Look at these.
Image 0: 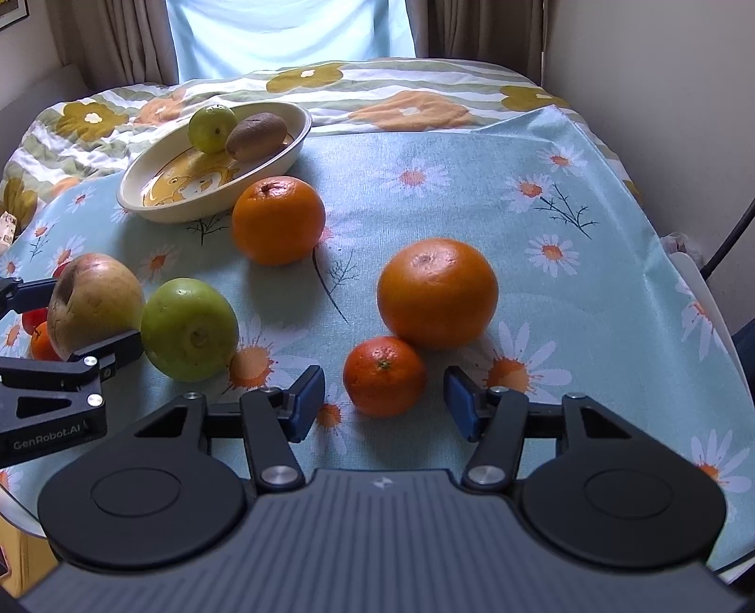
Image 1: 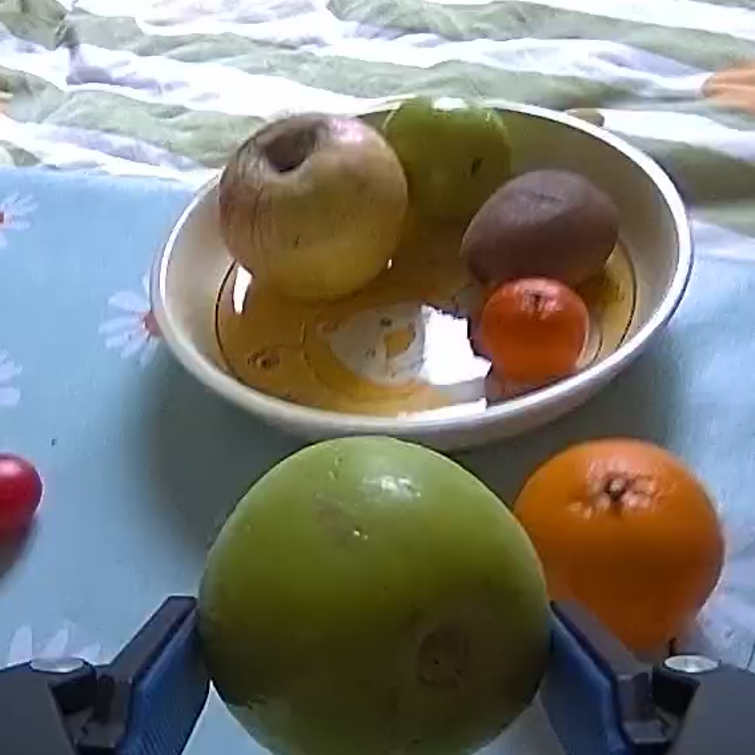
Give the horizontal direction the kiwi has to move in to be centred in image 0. Right.
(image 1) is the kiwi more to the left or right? Right.
